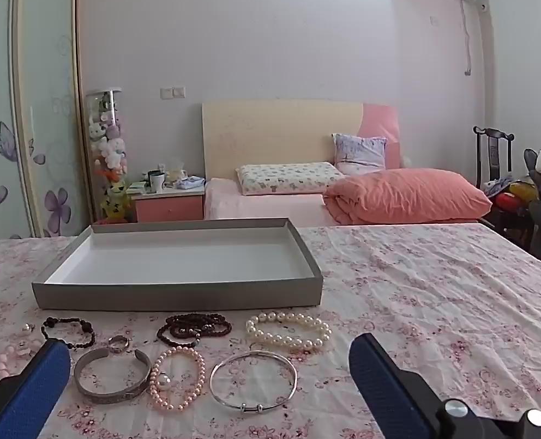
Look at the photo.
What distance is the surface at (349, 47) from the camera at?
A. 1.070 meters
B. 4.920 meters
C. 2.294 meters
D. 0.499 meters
C

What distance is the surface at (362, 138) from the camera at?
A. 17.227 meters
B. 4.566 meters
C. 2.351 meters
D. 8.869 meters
C

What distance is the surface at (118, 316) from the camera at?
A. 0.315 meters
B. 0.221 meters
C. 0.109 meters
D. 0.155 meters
A

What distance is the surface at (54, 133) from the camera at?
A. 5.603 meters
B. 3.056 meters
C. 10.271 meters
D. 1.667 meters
D

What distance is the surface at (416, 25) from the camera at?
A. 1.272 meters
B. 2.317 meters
B

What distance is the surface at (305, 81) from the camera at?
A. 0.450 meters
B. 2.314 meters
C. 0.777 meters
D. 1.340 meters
B

